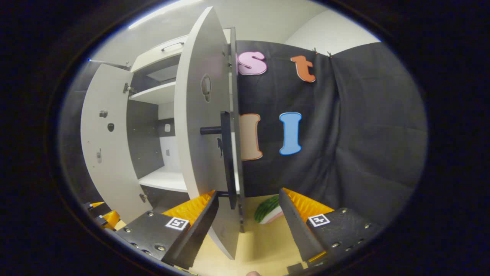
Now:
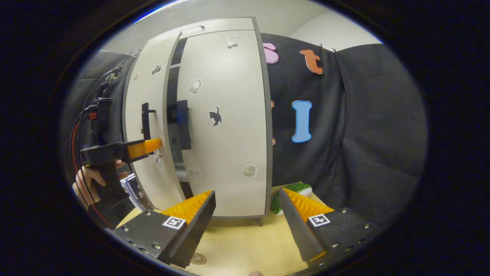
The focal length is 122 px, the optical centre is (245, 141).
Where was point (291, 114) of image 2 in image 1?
[279, 127]
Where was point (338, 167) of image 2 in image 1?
[332, 177]
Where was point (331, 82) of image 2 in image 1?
[324, 90]
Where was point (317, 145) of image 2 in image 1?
[308, 157]
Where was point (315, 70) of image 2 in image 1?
[306, 78]
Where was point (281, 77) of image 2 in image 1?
[269, 88]
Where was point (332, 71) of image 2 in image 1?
[325, 78]
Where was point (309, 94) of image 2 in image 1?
[299, 105]
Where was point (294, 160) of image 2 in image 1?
[283, 171]
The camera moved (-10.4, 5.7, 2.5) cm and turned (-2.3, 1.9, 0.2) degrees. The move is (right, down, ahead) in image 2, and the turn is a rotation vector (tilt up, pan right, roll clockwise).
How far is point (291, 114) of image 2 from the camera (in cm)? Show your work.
Same point in image 1: (279, 127)
Lens distortion: too large to triangulate
Depth by eye ≈ 71.1 cm
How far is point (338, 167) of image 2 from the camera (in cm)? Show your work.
Same point in image 1: (332, 177)
Lens distortion: too large to triangulate
Depth by eye ≈ 80.9 cm
